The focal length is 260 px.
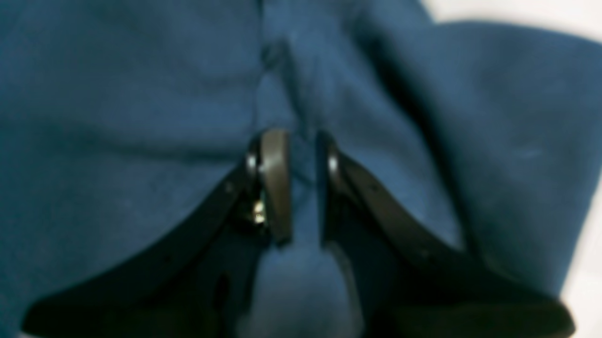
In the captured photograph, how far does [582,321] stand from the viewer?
15.0 cm

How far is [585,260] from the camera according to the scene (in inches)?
5.81

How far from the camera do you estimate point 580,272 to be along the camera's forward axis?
0.148 metres
